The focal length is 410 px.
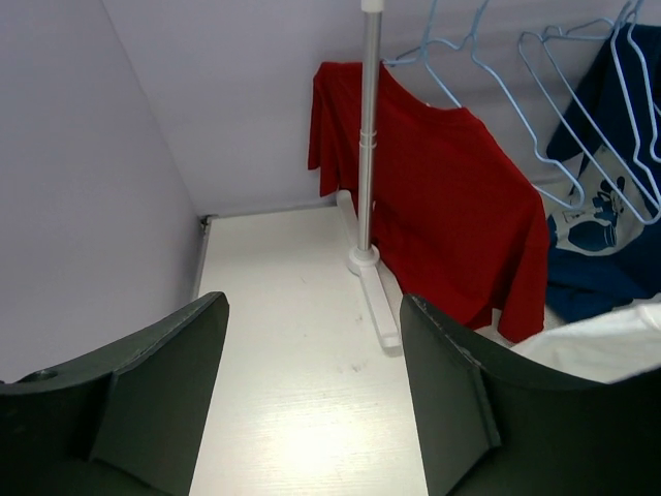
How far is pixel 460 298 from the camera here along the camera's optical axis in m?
0.616

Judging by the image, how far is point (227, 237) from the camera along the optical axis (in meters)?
0.834

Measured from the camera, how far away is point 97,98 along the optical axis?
0.540 meters

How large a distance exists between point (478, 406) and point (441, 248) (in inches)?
23.14

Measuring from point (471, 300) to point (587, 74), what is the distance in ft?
1.526

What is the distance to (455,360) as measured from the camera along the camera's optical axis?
8.6 cm

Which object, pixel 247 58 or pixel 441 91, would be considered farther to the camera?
pixel 441 91

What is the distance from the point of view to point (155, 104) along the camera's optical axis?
704mm

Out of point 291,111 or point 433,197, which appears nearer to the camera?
point 433,197

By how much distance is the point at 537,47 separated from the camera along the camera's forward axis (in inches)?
26.42

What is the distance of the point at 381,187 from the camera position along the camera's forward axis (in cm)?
68.8

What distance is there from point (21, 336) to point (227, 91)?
0.495 metres

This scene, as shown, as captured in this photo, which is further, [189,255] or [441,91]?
[189,255]

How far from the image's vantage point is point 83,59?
20.39 inches

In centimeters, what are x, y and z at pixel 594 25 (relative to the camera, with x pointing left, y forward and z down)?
(-43.5, 64.9, -37.2)

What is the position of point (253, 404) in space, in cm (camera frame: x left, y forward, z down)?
(10.7, 59.2, 22.1)

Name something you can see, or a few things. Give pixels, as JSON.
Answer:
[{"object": "shirt", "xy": [604, 346]}]

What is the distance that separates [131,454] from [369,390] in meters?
0.545
